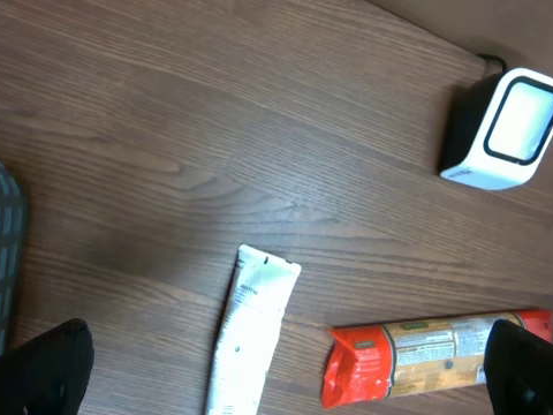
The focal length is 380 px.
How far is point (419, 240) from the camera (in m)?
0.452
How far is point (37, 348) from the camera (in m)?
0.077
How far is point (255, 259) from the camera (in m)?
0.399
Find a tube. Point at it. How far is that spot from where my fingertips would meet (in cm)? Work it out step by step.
Where the fingertips would meet: pixel (279, 341), depth ~ 9.5 cm
Tube: pixel (264, 278), depth ~ 39.1 cm
Forward = object depth - fingertip depth = 39.1 - 9.5 = 29.6 cm
Right of the fingertips ~ -1.9 cm
Down from the fingertips ~ 3.9 cm
Total distance = sqrt(forward**2 + right**2 + down**2) = sqrt(29.6**2 + (-1.9)**2 + 3.9**2) = 29.9 cm
